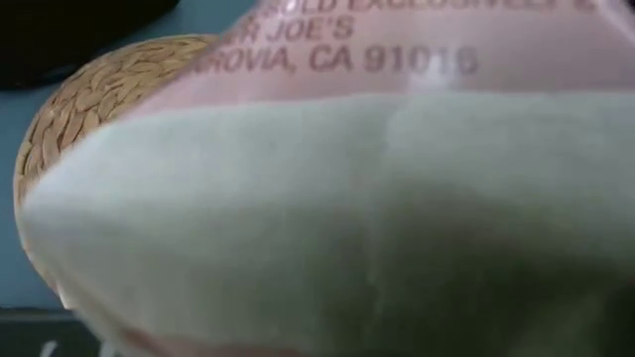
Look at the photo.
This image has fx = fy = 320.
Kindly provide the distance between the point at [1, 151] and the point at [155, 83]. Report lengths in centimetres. It comes to 15.0 cm.
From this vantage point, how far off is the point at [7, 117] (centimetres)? Roughly 30.0 cm from the viewpoint.
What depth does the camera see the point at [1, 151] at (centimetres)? 28.9 cm.
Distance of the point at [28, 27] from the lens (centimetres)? That's 27.5 cm.
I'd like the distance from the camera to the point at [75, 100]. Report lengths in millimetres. 321 mm.
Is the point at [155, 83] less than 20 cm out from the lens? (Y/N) N.
